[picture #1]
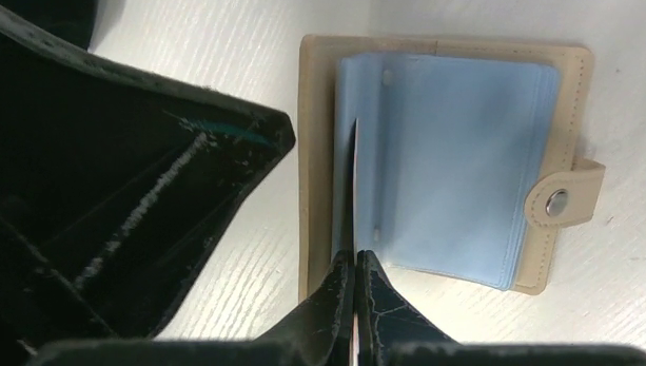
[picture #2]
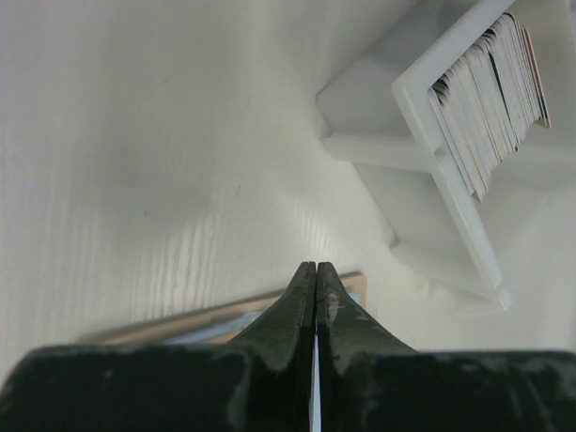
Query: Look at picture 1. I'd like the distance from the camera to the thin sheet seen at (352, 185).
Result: Around 17 centimeters.
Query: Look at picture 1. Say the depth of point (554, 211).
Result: It's about 17 centimeters away.
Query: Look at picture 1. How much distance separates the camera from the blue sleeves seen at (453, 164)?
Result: Looks like 18 centimeters.
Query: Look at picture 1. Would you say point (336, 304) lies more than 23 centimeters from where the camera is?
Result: no
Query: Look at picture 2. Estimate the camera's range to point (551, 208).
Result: Maybe 36 centimeters.
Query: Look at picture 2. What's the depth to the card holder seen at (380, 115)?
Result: The camera is 18 centimeters from the card holder seen at (380, 115).
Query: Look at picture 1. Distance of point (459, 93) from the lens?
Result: Around 18 centimeters.
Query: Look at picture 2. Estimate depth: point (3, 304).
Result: It's about 16 centimeters away.
